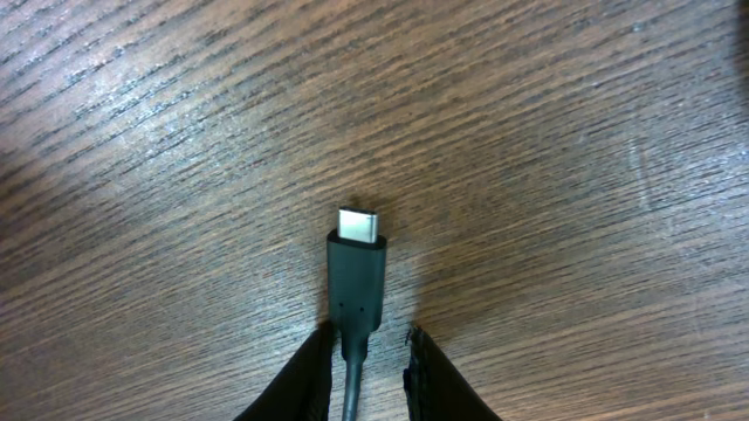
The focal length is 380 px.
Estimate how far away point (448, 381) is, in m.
0.066
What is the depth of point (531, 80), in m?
0.066
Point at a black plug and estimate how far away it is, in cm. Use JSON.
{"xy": [357, 246], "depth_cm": 7.7}
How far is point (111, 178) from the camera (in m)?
0.080
